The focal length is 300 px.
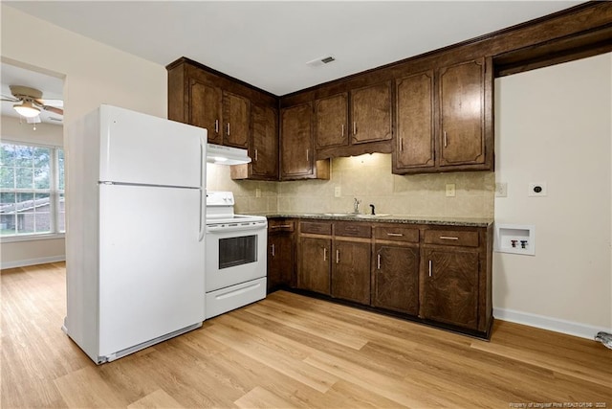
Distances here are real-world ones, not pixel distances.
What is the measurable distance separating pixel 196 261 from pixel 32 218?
476 cm

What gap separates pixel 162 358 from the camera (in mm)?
2002

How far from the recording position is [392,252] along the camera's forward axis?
2.69 meters

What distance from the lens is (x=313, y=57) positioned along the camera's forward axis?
2.87 m

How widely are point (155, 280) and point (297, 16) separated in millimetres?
2189

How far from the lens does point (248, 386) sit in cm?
172

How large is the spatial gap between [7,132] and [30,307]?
11.7 ft

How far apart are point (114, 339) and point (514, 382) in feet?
8.17

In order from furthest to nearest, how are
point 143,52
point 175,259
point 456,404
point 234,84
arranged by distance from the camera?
point 234,84, point 143,52, point 175,259, point 456,404

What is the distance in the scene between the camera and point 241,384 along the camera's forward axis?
1.74m

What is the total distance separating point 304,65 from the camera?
3037mm

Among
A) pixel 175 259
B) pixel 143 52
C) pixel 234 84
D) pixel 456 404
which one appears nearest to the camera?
pixel 456 404

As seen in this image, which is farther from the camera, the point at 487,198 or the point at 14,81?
the point at 14,81

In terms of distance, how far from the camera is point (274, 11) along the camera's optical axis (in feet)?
7.07

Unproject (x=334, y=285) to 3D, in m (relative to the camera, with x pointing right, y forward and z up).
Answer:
(0.29, 3.08, -0.84)

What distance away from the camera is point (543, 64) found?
2.51m

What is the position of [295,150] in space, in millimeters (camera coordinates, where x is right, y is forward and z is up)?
(-127, 3783, 679)

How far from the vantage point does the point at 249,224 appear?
118 inches

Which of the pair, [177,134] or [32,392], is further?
[177,134]

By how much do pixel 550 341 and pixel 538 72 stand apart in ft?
7.10

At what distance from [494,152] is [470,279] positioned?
1.19m

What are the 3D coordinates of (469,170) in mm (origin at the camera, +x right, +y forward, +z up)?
(1436, 2629, 303)

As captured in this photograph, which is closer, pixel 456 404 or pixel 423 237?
pixel 456 404
